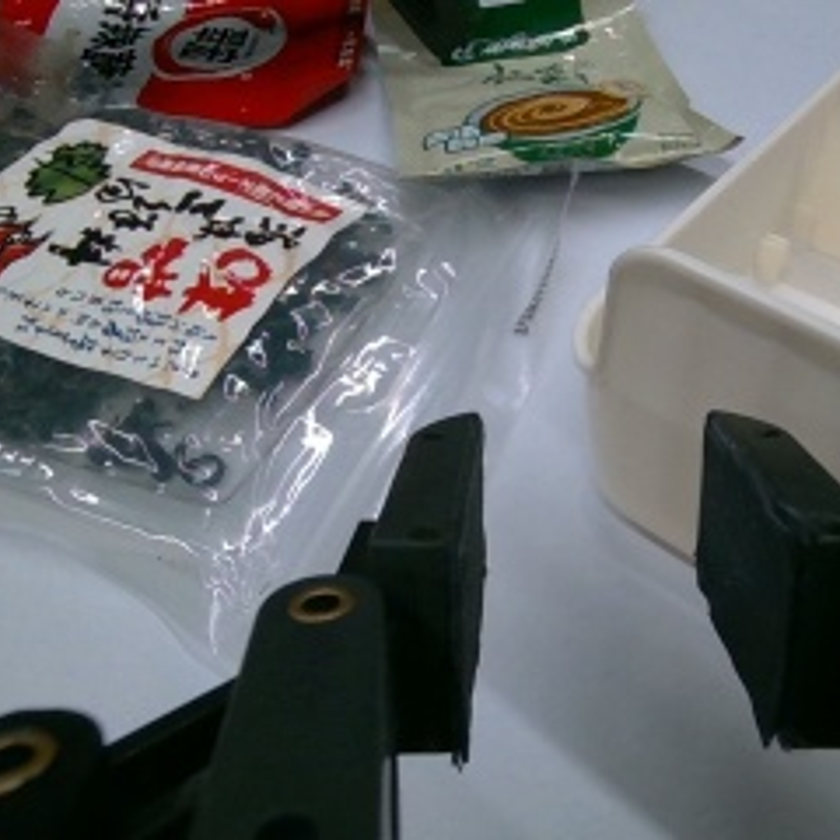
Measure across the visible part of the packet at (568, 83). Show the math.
Actual size ≈ 13.2 cm
Edges: (385, 90), (672, 80)
Apparent size = √((672 − 385)² + (90 − 80)²) = 287 px
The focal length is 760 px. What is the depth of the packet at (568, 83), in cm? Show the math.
Distance from the camera = focal length × actual size / apparent size = 760 × 13.2 / 287 = 35.0 cm
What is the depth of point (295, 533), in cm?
19.7
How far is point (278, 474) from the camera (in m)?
0.21
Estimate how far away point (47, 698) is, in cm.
17.3
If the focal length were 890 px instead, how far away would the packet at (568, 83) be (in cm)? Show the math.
Distance from the camera = focal length × actual size / apparent size = 890 × 13.2 / 287 = 40.9 cm
